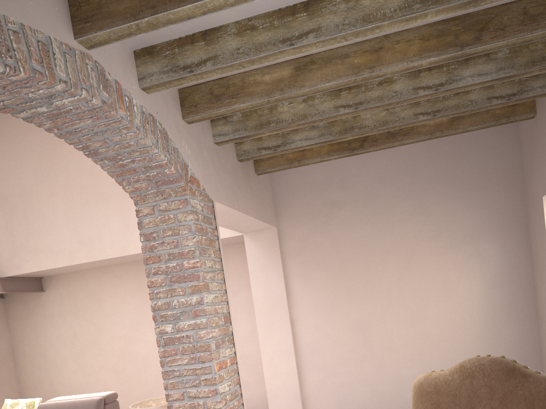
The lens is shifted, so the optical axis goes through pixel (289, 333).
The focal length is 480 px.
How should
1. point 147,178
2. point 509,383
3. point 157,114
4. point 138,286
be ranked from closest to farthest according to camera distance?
point 509,383, point 157,114, point 147,178, point 138,286

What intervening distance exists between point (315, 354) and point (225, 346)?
83.6 inches

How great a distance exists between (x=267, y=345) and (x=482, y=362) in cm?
422

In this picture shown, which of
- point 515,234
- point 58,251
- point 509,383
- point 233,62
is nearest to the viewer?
point 509,383

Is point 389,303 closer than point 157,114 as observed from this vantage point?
No

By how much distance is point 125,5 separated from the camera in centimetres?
203

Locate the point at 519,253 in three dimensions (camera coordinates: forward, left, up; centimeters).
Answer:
(483, -230, 80)

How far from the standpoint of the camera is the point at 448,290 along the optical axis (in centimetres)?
502

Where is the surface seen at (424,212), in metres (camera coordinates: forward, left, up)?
(4.99, -1.39, 1.25)

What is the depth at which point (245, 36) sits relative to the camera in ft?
8.08

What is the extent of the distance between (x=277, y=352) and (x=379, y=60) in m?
3.24

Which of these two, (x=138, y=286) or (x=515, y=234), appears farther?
(x=138, y=286)

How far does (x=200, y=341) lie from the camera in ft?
10.5

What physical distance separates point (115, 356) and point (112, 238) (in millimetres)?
1760

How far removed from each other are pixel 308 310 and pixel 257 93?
8.87 feet

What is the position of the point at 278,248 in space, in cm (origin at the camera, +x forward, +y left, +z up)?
(530, 12, 93)

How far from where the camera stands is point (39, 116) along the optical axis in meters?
2.29

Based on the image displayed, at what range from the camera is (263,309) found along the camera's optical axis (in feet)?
17.8

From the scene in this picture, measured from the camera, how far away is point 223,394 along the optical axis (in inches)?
129

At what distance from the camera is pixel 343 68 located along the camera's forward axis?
2881 mm

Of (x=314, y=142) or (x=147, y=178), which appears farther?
(x=314, y=142)

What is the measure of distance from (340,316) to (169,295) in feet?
8.20

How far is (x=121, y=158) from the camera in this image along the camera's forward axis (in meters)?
2.80
